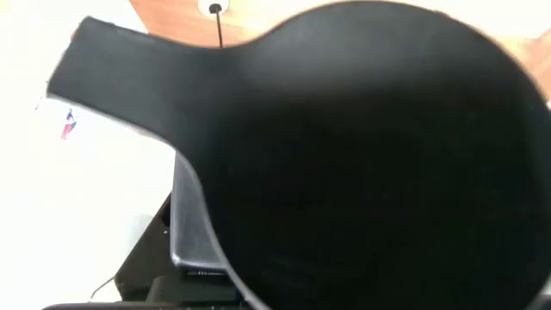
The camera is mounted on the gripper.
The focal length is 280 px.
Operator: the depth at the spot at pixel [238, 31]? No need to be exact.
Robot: Roughly 54 centimetres
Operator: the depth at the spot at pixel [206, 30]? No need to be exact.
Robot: Roughly 55 centimetres
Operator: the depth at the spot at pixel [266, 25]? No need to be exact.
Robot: Roughly 54 centimetres
